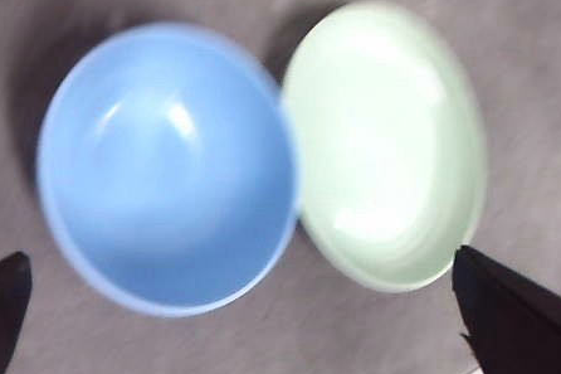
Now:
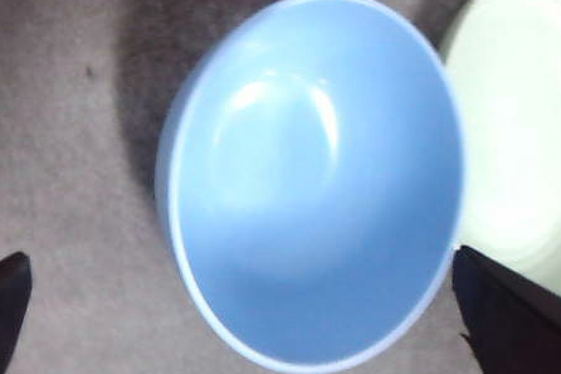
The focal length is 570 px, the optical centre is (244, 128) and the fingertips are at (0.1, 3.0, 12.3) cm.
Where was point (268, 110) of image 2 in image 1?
[134, 127]
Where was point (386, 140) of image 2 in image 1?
[234, 148]
